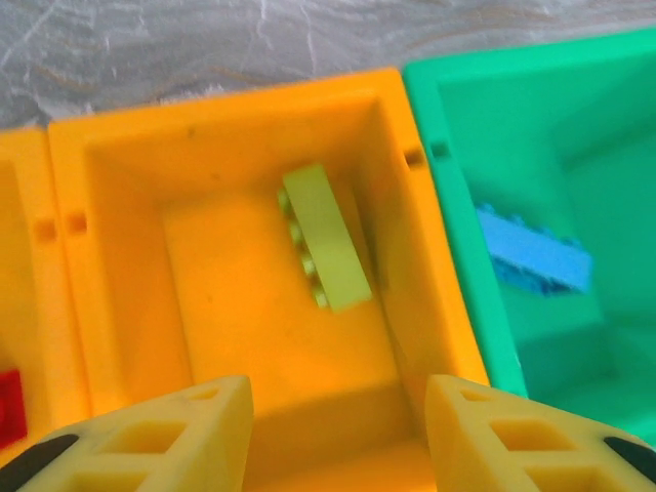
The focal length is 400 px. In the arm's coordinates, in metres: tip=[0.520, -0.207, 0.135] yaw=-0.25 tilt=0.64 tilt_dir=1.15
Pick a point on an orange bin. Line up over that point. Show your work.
Orange bin: pixel (236, 133)
Going straight down, the gripper lands at: (311, 358)
Gap right in the image ≈ -0.031 m
Gap up in the image ≈ 0.083 m
Image right, in the arm's axes = (cos(yaw), sin(yaw)) = (cos(-0.25), sin(-0.25)) = (0.969, -0.247)
Image up, in the arm's axes = (-sin(yaw), cos(yaw)) = (0.247, 0.969)
Move = gap right × image right + gap up × image up = -0.031 × (0.969, -0.247) + 0.083 × (0.247, 0.969) = (-0.010, 0.088) m
Target = tip + move = (0.520, -0.207) + (-0.010, 0.088) = (0.510, -0.119) m
Length of the move = √((-0.010)² + 0.088²) = 0.089 m
Lined up before moving (within 0.02 m)? 0.089 ≥ 0.02, so no
